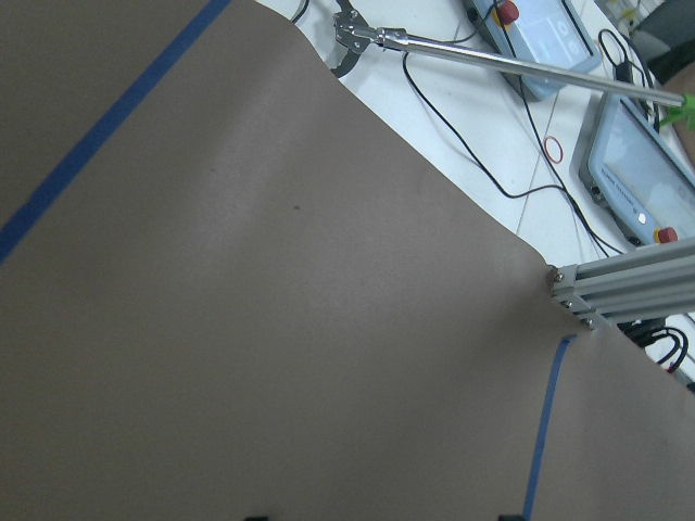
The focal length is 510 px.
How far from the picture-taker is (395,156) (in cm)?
40.8

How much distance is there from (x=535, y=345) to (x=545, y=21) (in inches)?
20.85

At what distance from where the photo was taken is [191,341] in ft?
0.95

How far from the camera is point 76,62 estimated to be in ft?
0.95

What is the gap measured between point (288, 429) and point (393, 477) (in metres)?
0.08

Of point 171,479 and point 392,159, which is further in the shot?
point 392,159

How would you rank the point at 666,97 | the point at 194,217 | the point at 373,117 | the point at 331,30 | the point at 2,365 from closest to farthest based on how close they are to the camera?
the point at 2,365 < the point at 194,217 < the point at 373,117 < the point at 331,30 < the point at 666,97

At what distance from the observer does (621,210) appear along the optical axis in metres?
0.73

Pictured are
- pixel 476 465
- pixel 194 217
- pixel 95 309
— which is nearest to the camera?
pixel 95 309

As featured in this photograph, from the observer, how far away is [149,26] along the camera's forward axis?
320 mm

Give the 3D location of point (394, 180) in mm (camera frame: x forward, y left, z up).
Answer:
(402, -37, 66)

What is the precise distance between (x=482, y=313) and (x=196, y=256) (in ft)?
0.79

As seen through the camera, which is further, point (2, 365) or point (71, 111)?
point (71, 111)

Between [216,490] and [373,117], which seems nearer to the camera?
[216,490]

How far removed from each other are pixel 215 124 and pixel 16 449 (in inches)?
8.38

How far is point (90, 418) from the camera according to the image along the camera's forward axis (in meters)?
0.25

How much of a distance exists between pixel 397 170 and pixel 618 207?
0.48 meters

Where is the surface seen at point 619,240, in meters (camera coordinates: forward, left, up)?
(0.764, -0.411, 0.035)

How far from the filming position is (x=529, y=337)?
444 millimetres

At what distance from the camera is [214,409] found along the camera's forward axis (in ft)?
0.94

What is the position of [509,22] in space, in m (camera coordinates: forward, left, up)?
(0.667, -0.214, 0.320)

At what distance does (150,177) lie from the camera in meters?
0.30

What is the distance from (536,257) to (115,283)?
36.3 cm
